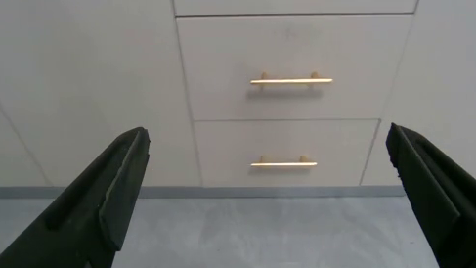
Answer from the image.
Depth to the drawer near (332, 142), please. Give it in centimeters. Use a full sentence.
The range from the camera to the drawer near (332, 142) is 80.2 cm.
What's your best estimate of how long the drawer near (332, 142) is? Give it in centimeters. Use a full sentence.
The longest side of the drawer near (332, 142) is approximately 43.6 cm.
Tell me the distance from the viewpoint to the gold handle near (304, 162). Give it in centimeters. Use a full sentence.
The scene depth at the gold handle near (304, 162) is 83.9 cm.
